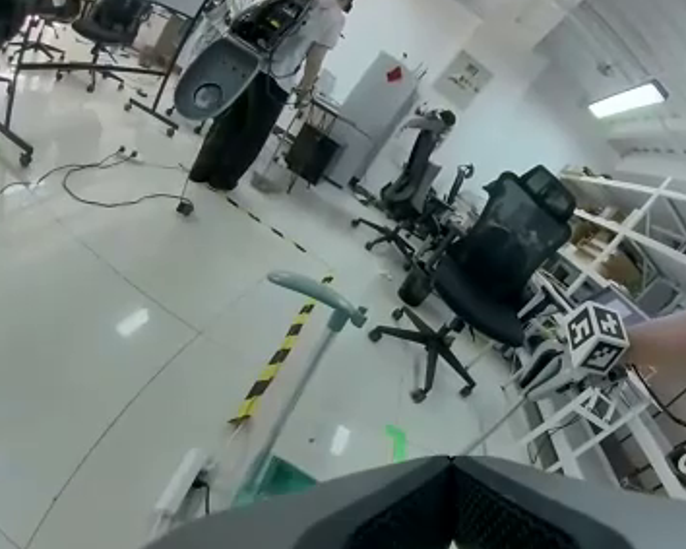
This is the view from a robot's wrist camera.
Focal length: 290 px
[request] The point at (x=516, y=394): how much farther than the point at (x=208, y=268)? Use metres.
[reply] 0.36
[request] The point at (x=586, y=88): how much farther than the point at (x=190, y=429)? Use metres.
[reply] 1.88
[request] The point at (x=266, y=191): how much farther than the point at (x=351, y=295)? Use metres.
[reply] 0.59
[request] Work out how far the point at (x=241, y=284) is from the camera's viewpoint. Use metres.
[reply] 1.34
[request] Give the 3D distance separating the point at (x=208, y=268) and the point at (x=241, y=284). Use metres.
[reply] 0.16
